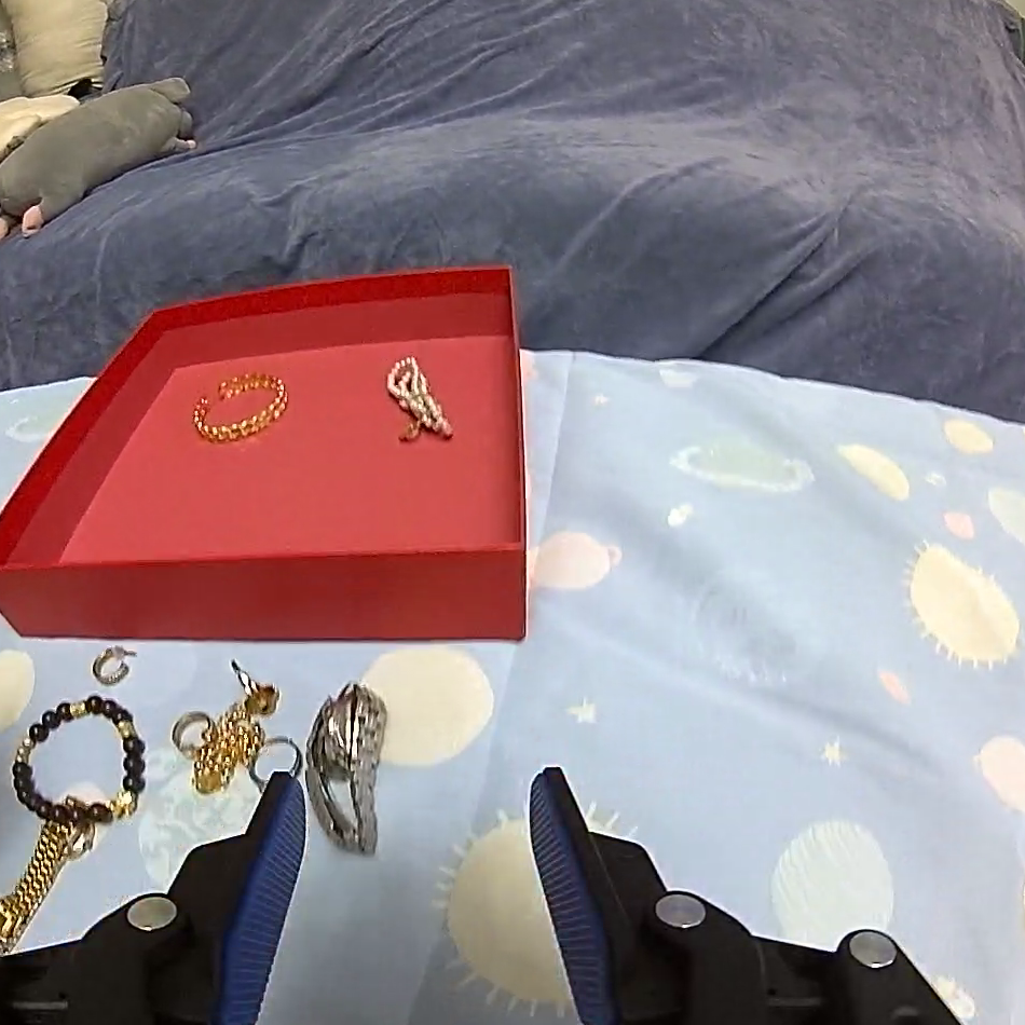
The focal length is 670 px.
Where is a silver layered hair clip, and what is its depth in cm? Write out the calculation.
Pixel: (346, 765)
Edges: (336, 846), (350, 683)
Size in pixels = √((350 - 336)² + (846 - 683)²) = 164 px
Real size ≈ 5.6 cm
Distance from the camera = focal length × real size / size in pixels = 670 × 5.6 / 164 = 22.9 cm
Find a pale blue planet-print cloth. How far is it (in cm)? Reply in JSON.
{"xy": [846, 668], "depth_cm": 21.4}
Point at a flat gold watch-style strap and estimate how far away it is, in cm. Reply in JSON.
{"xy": [33, 884], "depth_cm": 20.4}
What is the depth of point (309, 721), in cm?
23.8
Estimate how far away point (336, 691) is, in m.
0.24
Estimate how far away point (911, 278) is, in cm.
56.7
